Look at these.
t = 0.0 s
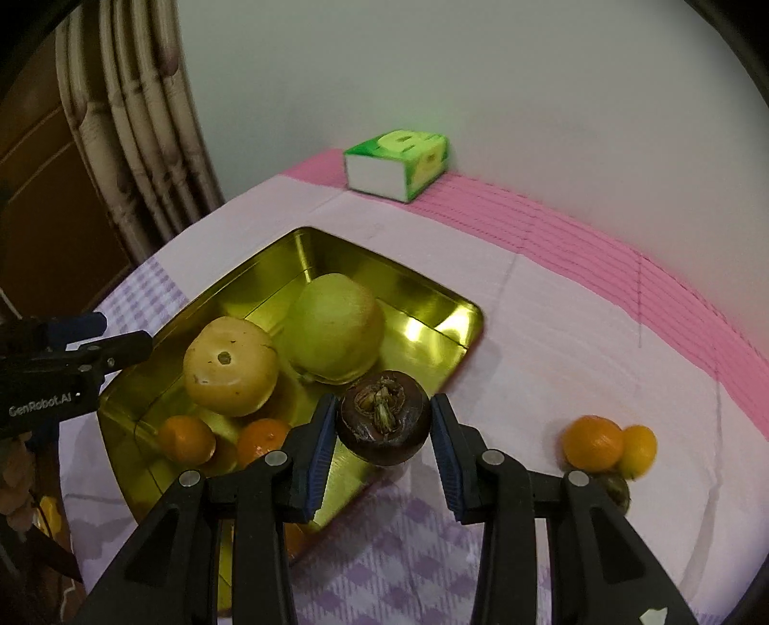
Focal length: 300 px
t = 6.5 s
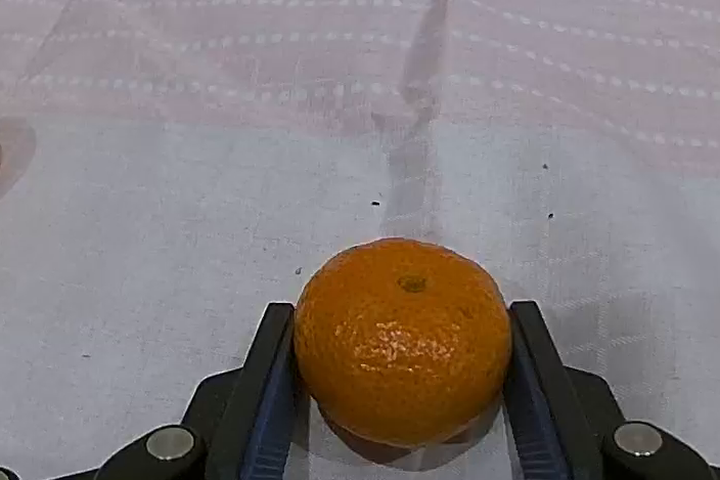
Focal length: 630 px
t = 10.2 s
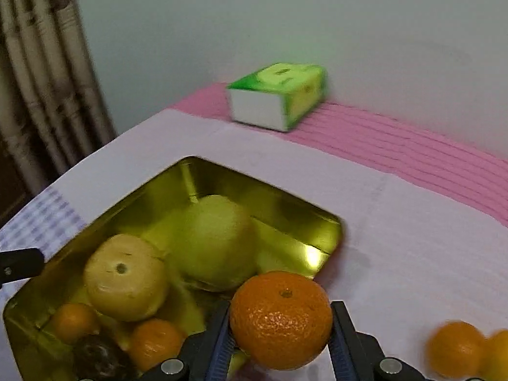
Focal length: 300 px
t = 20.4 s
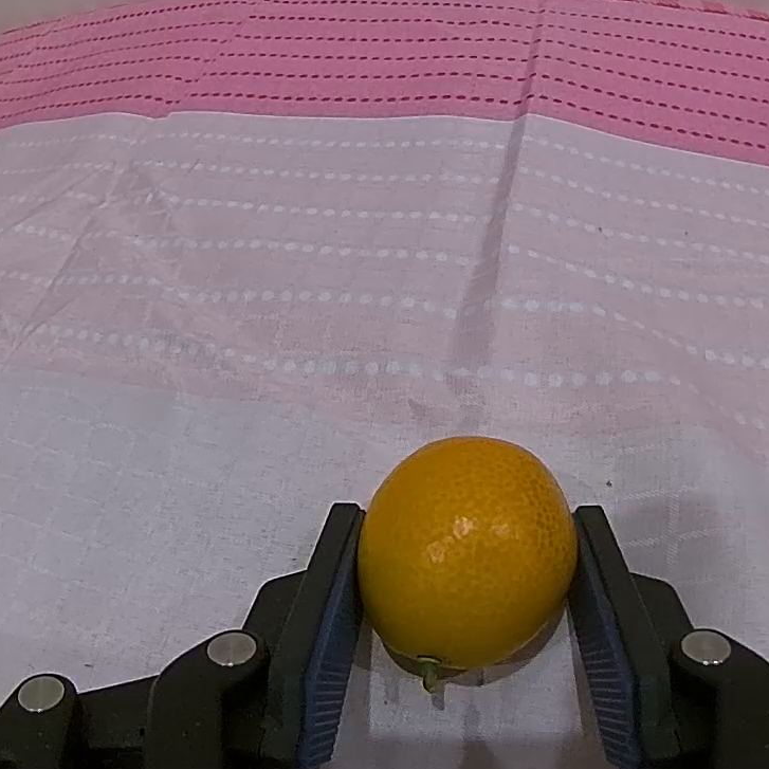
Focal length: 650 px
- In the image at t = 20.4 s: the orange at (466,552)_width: 0.036 meters.
